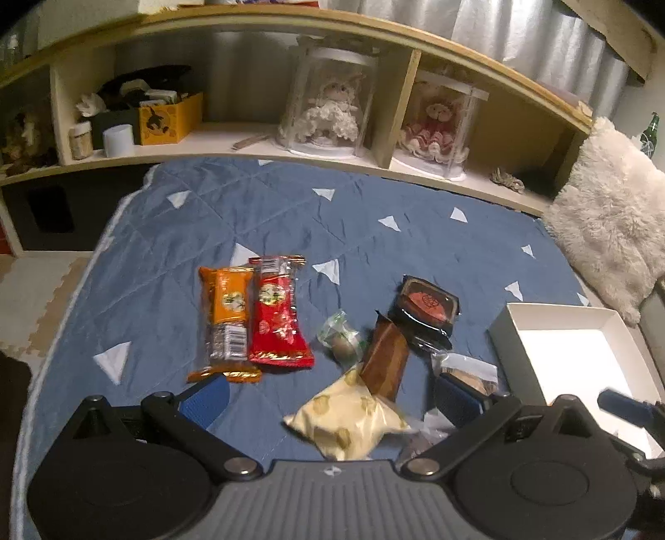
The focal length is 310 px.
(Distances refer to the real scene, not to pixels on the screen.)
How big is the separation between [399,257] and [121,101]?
68.4cm

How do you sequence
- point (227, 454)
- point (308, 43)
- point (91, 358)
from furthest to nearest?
point (308, 43)
point (91, 358)
point (227, 454)

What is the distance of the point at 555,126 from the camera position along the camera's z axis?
0.678 meters

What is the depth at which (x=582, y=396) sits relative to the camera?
1.035ft

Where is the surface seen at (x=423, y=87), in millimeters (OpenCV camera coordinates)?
(195, -454, 517)

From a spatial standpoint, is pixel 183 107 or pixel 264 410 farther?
pixel 183 107

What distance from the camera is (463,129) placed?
0.509 m

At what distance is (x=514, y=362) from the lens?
31.2 cm

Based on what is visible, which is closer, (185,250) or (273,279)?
(273,279)

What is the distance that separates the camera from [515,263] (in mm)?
471

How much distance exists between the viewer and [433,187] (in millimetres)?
594

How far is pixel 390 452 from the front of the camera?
0.243 m

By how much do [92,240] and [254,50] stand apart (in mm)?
630

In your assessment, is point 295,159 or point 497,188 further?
point 497,188

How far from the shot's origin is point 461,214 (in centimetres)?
52.5

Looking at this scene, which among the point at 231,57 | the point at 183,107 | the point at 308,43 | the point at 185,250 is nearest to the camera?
the point at 185,250

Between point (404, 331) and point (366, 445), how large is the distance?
13.5 centimetres

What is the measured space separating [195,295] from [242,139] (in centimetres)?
43.3

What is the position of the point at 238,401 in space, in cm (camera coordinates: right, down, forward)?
(-7.7, 8.2, 24.4)

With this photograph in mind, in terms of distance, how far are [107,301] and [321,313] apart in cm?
23.2

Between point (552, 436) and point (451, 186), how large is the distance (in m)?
0.629

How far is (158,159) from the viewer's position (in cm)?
48.7

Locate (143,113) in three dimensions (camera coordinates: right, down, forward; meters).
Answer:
(-0.384, -0.390, 0.461)
